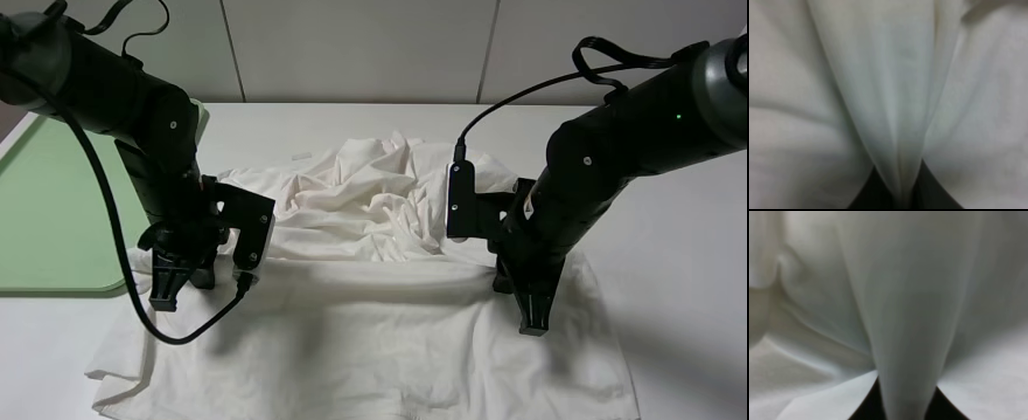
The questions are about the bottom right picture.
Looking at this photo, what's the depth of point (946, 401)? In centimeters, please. 8.8 centimeters
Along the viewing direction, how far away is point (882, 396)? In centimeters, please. 9.2 centimeters
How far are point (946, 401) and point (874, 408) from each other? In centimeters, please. 2.4 centimeters
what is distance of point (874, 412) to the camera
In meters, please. 0.082 meters
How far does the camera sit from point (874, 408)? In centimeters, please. 8.5 centimeters
